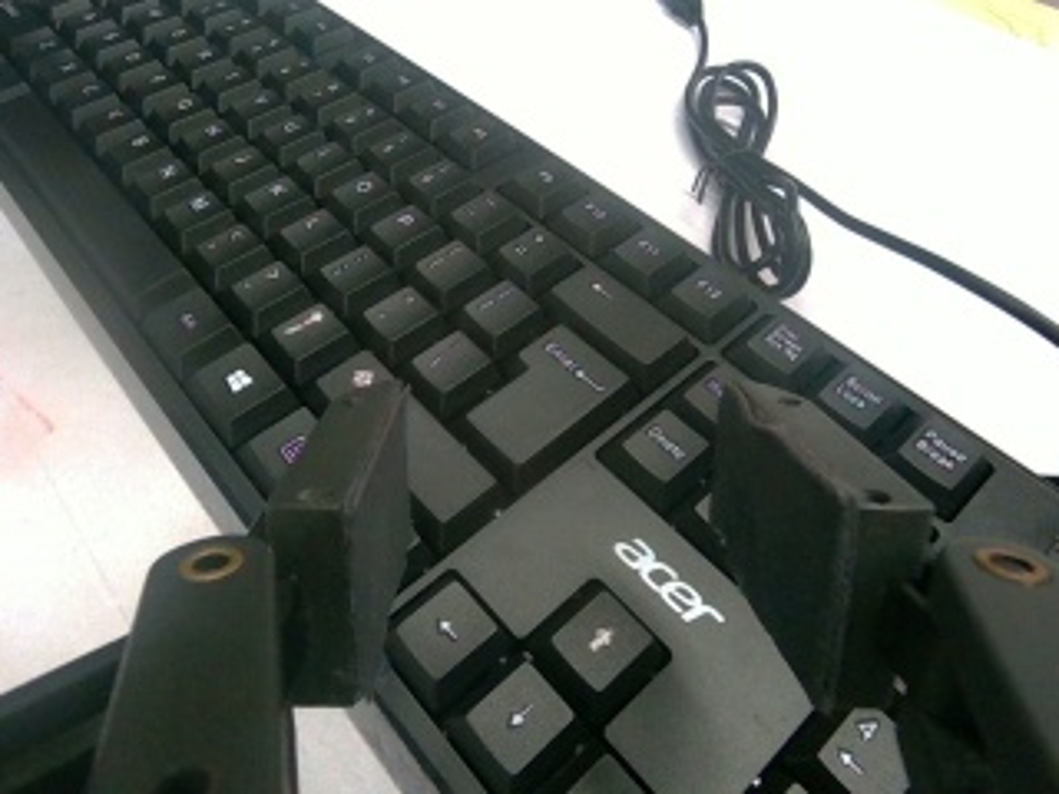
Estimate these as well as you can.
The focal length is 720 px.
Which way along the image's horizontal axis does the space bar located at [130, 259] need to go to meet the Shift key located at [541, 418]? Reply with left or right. right
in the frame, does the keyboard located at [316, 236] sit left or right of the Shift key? left
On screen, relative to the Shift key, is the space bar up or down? up
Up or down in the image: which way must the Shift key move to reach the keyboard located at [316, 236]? up
